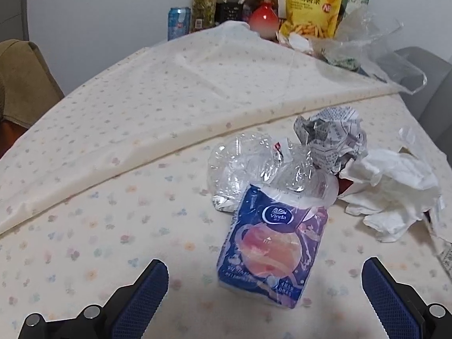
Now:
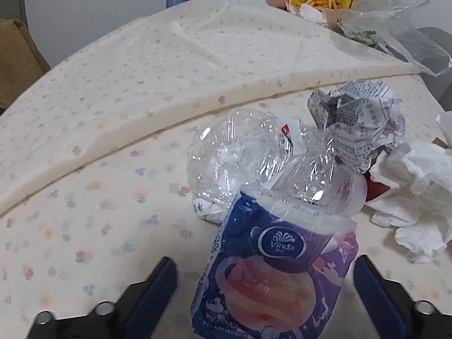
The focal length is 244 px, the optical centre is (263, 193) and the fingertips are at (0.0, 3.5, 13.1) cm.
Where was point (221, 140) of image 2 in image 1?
[232, 154]
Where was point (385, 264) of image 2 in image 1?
[358, 242]
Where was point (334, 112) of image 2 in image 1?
[313, 132]
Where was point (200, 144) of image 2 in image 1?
[216, 158]
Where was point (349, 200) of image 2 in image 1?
[325, 193]
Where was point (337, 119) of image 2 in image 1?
[315, 137]
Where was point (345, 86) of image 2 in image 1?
[321, 112]
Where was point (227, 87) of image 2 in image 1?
[232, 114]
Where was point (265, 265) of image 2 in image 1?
[268, 229]
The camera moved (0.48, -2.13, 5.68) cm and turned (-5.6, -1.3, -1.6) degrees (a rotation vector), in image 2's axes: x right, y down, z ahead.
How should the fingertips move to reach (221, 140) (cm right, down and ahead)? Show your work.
In image 1: (232, 154)
Lens distortion: small
With the camera's turn undone = (232, 154) rotated by (5.6, 1.3, 1.6) degrees = (238, 128)
Shift in x = 238 - 221 = 17 px
Pixels from centre = 238 - 263 = -25 px
Depth = (focal length × move right - pixels from centre × move ahead) / shift = (244 × 0.48 - (-25) × 5.68) / 17 = (117.12 - (-142)) / 17 = 259.12 / 17 = 15.2 cm
Right of the camera = (x - centre x) × depth / focal length = (221 - 263) × 15.2 / 244 = -2.6 cm
Down from the camera = (y - centre y) × depth / focal length = (140 - 193) × 15.2 / 244 = -3.3 cm
From the fingertips = (right, down, depth) - fingertips = (-2.6, -3.3, 15.2) - (0.0, 3.5, 13.1) = (-2.6, -6.8, 2.1) cm
Is that point where the fingertips would close? no
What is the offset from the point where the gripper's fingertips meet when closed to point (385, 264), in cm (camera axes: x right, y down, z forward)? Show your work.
In image 1: (358, 242)
Lens distortion: too large to triangulate
Estimated depth ≈ 14.1 cm
Right of the camera ≈ 8.0 cm
Down from the camera ≈ 4.7 cm
From the fingertips = (right, down, depth) - fingertips = (8.0, 4.7, 14.1) - (0.0, 3.5, 13.1) = (8.0, 1.2, 1.0) cm
Is that point where the fingertips would close? no
